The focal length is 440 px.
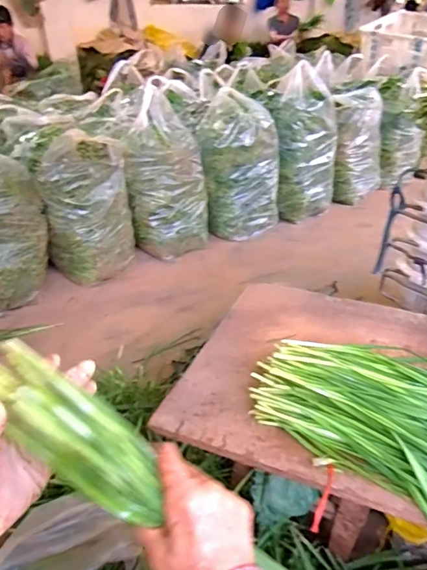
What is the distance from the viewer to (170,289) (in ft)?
5.148

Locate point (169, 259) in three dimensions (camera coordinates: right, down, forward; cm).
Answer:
(-17.6, -10.3, 177.8)

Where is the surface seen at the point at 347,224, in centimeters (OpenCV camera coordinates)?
(62.0, -28.1, 205.4)

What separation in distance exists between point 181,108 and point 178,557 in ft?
5.699

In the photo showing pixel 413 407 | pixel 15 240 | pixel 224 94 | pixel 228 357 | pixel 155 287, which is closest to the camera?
pixel 413 407

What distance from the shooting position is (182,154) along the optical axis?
5.351 feet

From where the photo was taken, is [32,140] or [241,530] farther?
[32,140]

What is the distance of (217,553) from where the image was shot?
30.9 centimetres

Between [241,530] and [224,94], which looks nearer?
[241,530]

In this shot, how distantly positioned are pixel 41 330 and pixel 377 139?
1.730 meters

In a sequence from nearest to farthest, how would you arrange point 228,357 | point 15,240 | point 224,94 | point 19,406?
point 19,406 < point 228,357 < point 15,240 < point 224,94

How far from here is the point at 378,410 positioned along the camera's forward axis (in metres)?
0.523

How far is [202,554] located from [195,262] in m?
1.522

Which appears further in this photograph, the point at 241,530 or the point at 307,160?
the point at 307,160

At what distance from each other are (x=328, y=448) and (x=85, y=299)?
3.752 feet

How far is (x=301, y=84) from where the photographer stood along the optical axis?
178.3 cm

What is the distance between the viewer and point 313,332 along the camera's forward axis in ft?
2.546

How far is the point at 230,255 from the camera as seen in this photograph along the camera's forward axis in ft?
6.071

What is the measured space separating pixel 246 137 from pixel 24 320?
3.370ft

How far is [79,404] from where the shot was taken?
35.5 centimetres

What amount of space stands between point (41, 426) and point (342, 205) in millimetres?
2029

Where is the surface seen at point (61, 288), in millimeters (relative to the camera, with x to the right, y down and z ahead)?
(-533, 13, 1560)

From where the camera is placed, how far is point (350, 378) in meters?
0.556
